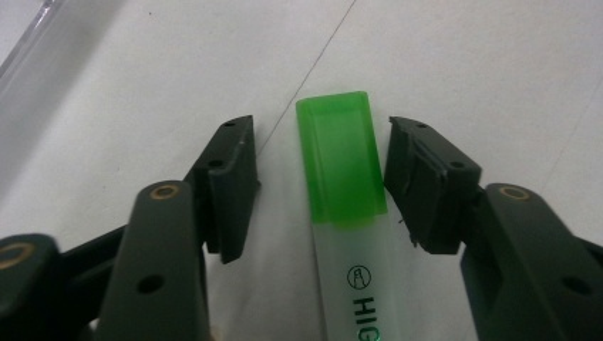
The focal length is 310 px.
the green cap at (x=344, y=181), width 2.3 centimetres
